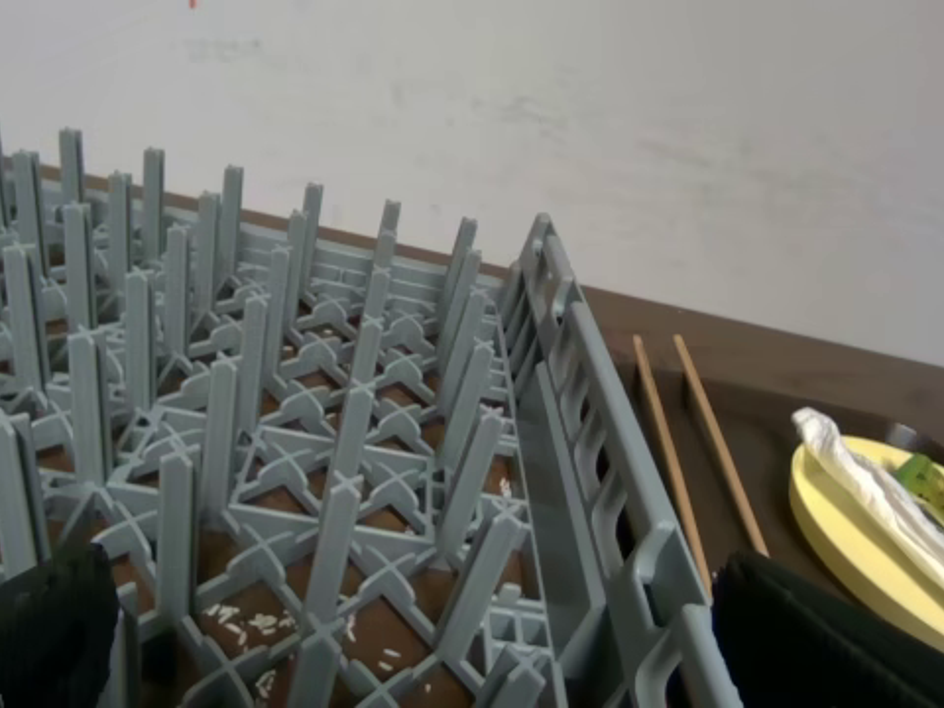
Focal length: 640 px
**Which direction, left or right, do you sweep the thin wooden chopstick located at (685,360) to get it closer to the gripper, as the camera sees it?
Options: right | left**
left

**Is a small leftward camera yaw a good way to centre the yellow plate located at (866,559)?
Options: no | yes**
no

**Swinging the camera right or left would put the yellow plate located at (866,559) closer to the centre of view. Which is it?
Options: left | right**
right

